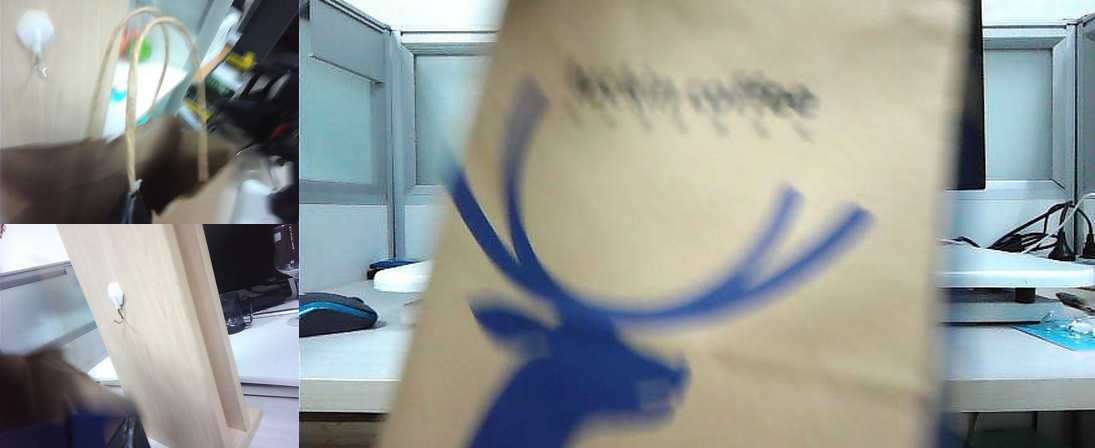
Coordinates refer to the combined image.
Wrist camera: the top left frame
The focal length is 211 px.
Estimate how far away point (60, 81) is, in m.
0.23
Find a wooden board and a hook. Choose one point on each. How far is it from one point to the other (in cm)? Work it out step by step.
Wooden board: pixel (70, 92), depth ≈ 25.3 cm
Hook: pixel (36, 34), depth ≈ 17.7 cm
Gap in the image plane ≈ 4.2 cm
Depth gap = 25.3 - 17.7 = 7.6 cm
Distance = √(gap in the image plane² + depth gap²) = √(4.2² + 7.6²) = 8.7 cm
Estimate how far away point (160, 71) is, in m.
0.76
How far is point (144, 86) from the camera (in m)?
0.66
